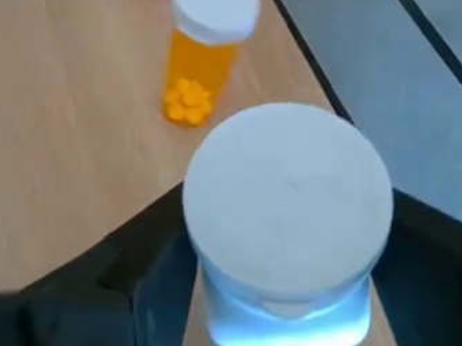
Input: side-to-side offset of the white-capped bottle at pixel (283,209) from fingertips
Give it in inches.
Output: left: 0.1
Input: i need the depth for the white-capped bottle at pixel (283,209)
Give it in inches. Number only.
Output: 3.1
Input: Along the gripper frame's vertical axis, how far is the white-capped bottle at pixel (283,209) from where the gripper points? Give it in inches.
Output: up: 0.6
